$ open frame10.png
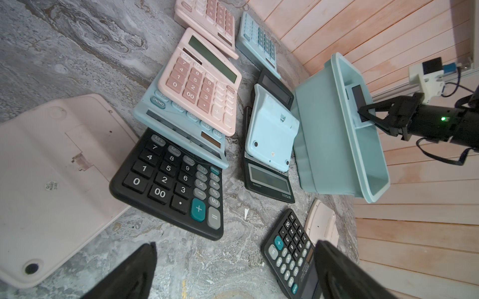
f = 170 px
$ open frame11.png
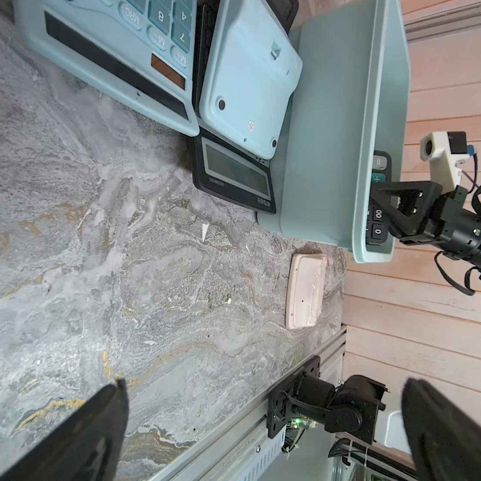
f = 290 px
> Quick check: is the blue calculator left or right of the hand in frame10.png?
Left.
